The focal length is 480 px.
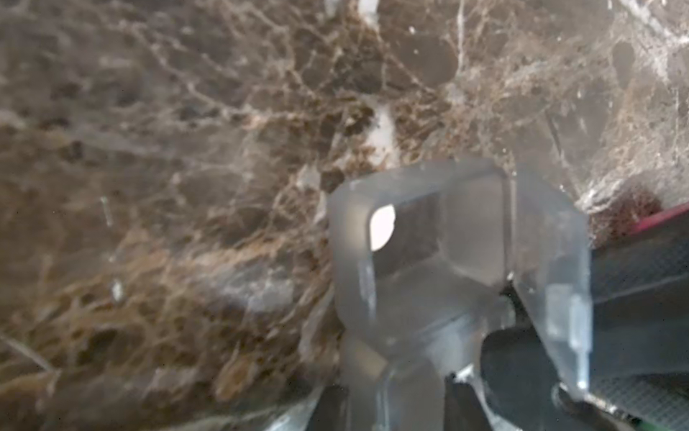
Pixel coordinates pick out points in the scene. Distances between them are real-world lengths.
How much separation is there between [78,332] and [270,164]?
3.9 cm

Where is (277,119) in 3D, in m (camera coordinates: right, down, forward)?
(-0.012, -0.018, 0.094)

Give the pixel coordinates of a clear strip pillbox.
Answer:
(426, 231)

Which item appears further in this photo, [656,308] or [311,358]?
[311,358]

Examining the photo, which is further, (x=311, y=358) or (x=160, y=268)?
(x=311, y=358)

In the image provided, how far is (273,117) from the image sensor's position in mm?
93

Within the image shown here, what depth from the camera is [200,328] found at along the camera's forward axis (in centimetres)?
9.4

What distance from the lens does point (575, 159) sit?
6.09 inches

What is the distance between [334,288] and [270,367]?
1.9 centimetres

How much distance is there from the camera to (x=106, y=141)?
3.11 inches

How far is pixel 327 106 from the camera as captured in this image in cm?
9.9

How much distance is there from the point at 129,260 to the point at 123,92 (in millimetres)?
26

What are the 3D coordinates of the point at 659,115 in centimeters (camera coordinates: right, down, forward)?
(13.2, -3.9, 18.6)

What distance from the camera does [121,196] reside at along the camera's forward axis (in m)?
0.082

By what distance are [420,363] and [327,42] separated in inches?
2.44

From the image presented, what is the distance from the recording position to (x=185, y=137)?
85 mm

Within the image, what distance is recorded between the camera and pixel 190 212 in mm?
89
